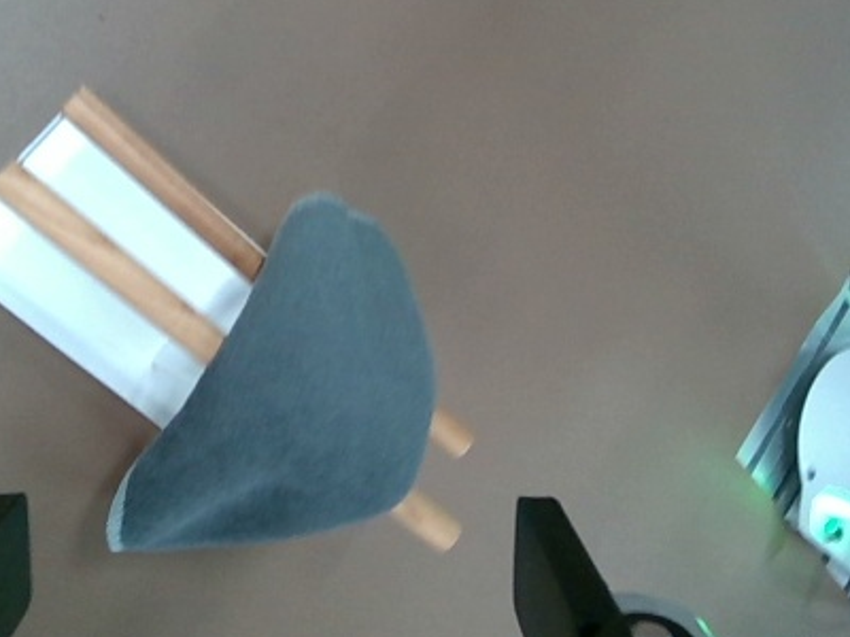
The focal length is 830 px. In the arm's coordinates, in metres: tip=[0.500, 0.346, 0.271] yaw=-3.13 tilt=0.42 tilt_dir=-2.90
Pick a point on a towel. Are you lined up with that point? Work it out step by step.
Towel: at (292, 406)
Spot straight below the gripper: (97, 332)
Error right in the image ≈ 0.054 m
Error up in the image ≈ -0.015 m
Image right, in the arm's axes = (cos(yaw), sin(yaw)) = (cos(-3.13), sin(-3.13)) = (-1.000, -0.012)
Image up, in the arm's axes = (-sin(yaw), cos(yaw)) = (0.012, -1.000)
Move = error right × image right + error up × image up = 0.054 × (-1.000, -0.012) + (-0.015) × (0.012, -1.000) = (-0.054, 0.014) m
Target = tip + move = (0.500, 0.346) + (-0.054, 0.014) = (0.446, 0.360) m
Distance to move = √((-0.054)² + 0.014²) = 0.056 m
Lined up (within 0.02 m)? 0.056 ≥ 0.02, so no
